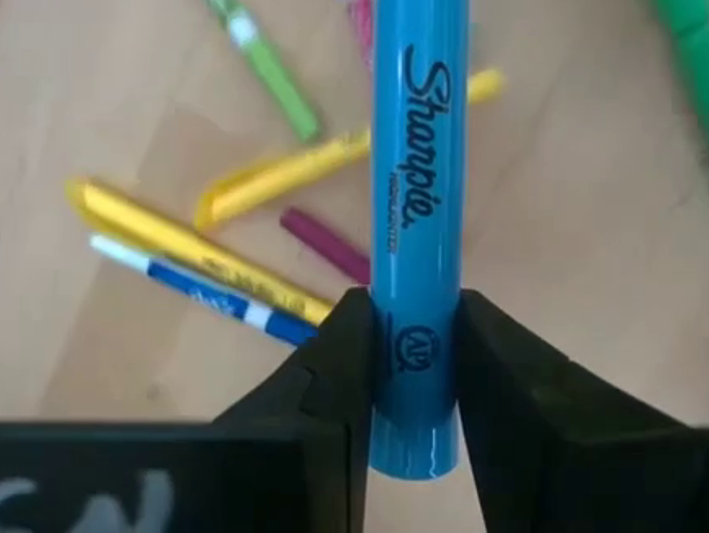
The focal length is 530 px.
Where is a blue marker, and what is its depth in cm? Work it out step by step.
Position in the image: (419, 157)
Endpoints: (371, 211), (461, 213)
Size in pixels = √((461 − 371)² + (213 − 211)²) = 90 px
Real size ≈ 1.6 cm
Distance from the camera = focal length × real size ÷ size in pixels = 530 × 1.6 ÷ 90 = 9.4 cm
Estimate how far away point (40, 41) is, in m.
0.237
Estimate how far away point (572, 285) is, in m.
0.214
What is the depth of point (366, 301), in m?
0.098
